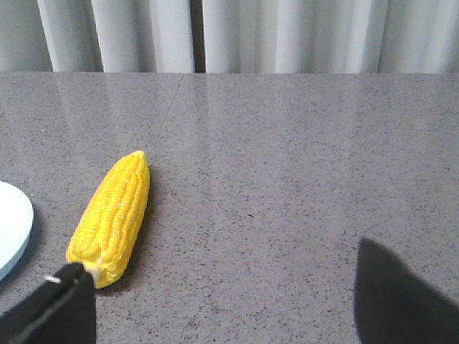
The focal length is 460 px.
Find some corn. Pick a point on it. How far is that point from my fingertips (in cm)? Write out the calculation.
Where the fingertips would meet: pixel (230, 292), depth ≈ 11.7 cm
Corn: pixel (103, 241), depth ≈ 35.8 cm
Ahead = object depth − fingertip depth = 35.8 − 11.7 = 24.1 cm
Right of the fingertips ≈ -9.2 cm
Down from the fingertips ≈ 2.7 cm
Distance = √(ahead² + right² + down²) = √(24.1² + (-9.2)² + 2.7²) = 25.9 cm
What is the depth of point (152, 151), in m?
0.556
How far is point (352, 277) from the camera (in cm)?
37.9
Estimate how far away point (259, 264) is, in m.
0.395
